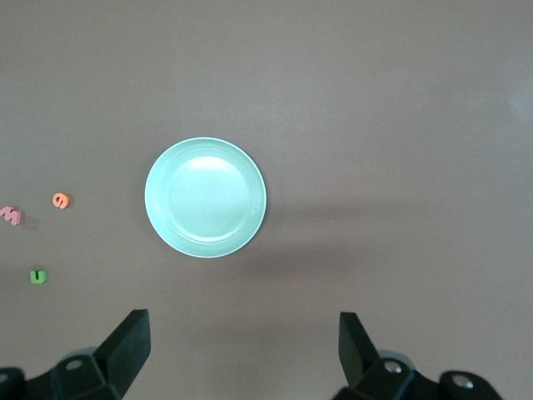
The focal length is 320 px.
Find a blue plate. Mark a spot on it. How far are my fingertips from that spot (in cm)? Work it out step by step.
Where the fingertips would meet: at (247, 318), depth ~ 16.4 cm
Blue plate: at (204, 191), depth ~ 54.5 cm
Ahead = object depth - fingertip depth = 54.5 - 16.4 = 38.1 cm
Right of the fingertips ~ -9.7 cm
Down from the fingertips ~ -7.7 cm
Straight-line distance = sqrt(ahead**2 + right**2 + down**2) = sqrt(38.1**2 + (-9.7)**2 + (-7.7)**2) = 40.1 cm
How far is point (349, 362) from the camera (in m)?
0.128
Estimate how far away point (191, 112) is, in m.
0.532
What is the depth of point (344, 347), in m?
0.140
